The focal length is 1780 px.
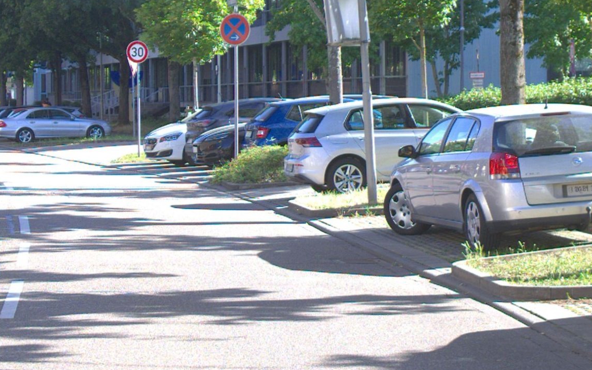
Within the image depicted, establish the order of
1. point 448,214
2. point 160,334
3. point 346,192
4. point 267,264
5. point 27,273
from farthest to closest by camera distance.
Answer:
point 346,192, point 448,214, point 267,264, point 27,273, point 160,334

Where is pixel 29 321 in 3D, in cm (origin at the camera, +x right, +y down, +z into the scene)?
(-192, 98, 1279)

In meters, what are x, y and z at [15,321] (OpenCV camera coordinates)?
(-2.02, 0.98, 12.78)

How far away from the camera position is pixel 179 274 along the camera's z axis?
16441 mm

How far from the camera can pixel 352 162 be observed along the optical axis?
88.6 ft

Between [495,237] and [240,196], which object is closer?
[495,237]

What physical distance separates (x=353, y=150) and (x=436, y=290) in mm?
11536

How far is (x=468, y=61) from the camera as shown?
66.8 metres

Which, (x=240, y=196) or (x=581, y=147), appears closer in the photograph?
(x=581, y=147)

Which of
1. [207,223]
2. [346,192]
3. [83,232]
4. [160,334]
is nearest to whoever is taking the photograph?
[160,334]

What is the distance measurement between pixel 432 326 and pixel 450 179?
21.6 ft

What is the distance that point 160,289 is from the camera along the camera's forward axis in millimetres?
15084

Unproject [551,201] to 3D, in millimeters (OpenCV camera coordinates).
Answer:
(2473, 157, 17385)

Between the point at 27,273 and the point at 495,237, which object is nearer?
the point at 27,273

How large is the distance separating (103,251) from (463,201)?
151 inches

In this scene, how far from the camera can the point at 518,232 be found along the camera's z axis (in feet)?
57.8

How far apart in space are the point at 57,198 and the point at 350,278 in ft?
39.0

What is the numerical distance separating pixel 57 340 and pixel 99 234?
9.34 m

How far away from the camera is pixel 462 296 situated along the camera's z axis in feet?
49.0

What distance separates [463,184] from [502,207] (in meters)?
1.27

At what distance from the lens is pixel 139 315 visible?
13.2 metres

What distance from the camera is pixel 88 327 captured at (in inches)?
491

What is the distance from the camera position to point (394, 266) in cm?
1788
